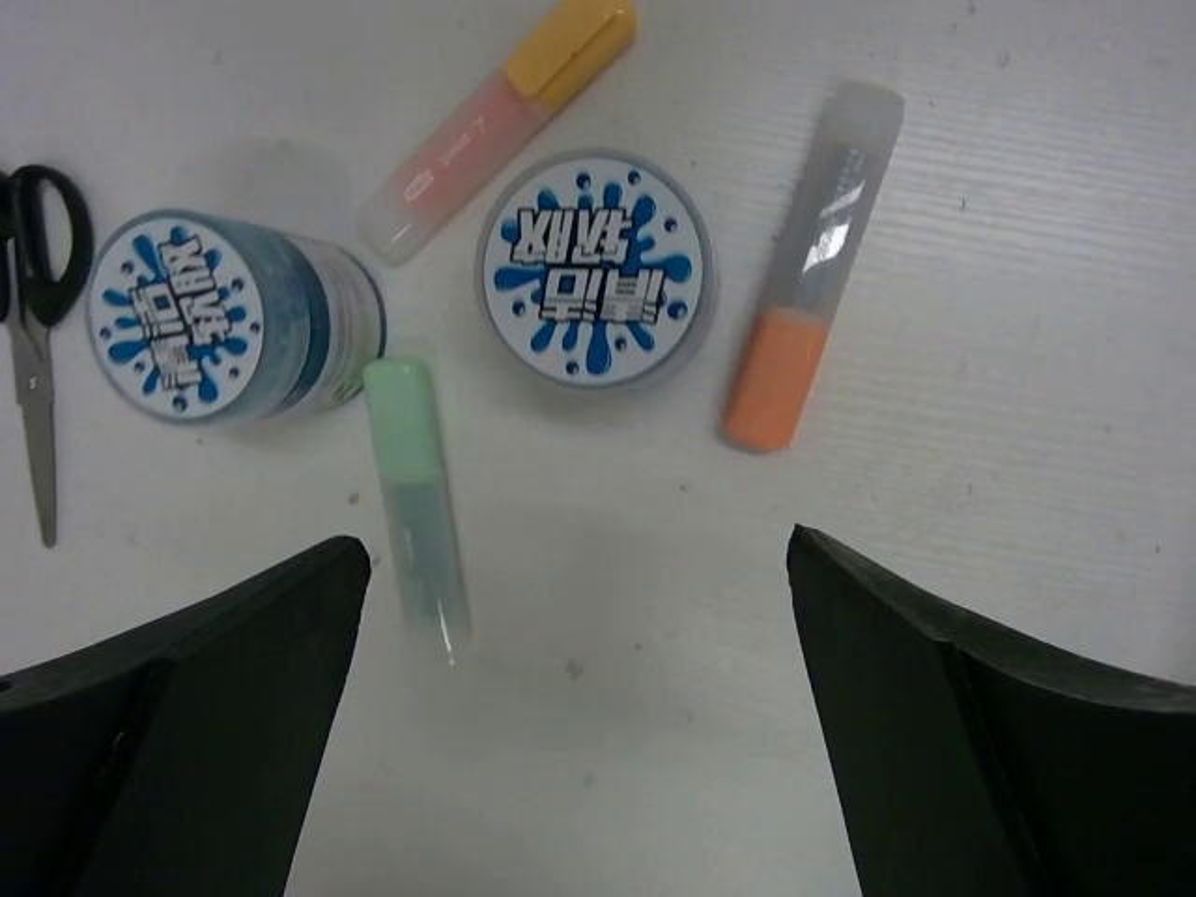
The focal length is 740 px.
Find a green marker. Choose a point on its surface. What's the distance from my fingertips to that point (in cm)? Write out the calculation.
Where the fingertips would meet: pixel (575, 549), depth ≈ 14.9 cm
Green marker: pixel (415, 494), depth ≈ 27.5 cm
Ahead = object depth - fingertip depth = 27.5 - 14.9 = 12.6 cm
Right of the fingertips ≈ -6.4 cm
Down from the fingertips ≈ -0.4 cm
Distance = √(ahead² + right² + down²) = √(12.6² + (-6.4)² + (-0.4)²) = 14.1 cm
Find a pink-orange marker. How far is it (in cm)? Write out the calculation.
Pixel: (490, 122)
Edges: (473, 95), (522, 146)
Apparent size = √((522 - 473)² + (146 - 95)²) = 71 px
True size ≈ 2.3 cm
Distance from the camera = focal length · true size / apparent size = 740 · 2.3 / 71 = 24.0 cm
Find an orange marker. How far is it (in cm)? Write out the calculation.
Pixel: (813, 271)
Edges: (748, 449), (872, 85)
Apparent size = √((872 - 748)² + (449 - 85)²) = 385 px
True size ≈ 12.4 cm
Distance from the camera = focal length · true size / apparent size = 740 · 12.4 / 385 = 23.8 cm
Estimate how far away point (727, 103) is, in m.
0.244
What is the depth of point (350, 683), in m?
0.300
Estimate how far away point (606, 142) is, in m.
0.252
